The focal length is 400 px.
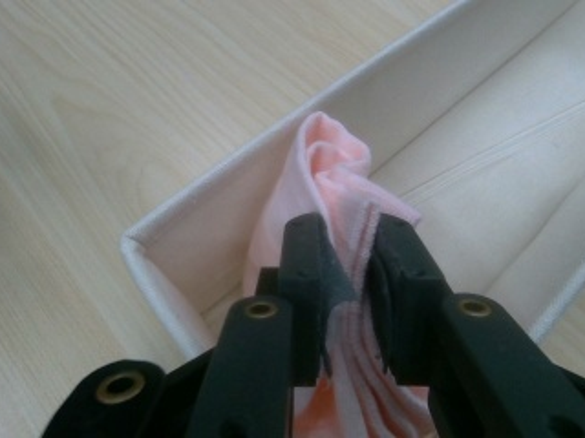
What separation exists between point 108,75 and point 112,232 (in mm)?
124

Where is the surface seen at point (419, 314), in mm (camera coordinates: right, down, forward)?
(24, 18, 75)

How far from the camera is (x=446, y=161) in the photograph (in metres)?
0.234

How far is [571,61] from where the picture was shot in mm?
263

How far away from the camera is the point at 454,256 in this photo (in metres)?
0.211

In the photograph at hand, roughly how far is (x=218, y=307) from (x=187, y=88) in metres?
0.158

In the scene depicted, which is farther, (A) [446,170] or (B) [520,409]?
(A) [446,170]

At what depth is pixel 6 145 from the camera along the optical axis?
0.256 meters

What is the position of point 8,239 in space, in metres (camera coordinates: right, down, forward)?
(-0.158, 0.012, 0.227)

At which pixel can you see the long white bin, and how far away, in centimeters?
(196, 238), 14.7 centimeters

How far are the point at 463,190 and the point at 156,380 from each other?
0.683ft

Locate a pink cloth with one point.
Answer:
(324, 172)

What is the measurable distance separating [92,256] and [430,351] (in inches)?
7.88

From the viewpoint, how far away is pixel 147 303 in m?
0.210

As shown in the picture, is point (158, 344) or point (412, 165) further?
point (412, 165)

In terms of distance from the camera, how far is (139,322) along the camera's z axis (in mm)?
206

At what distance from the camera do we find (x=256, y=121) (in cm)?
26.3

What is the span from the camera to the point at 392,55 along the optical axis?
151 millimetres

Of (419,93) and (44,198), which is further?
(44,198)
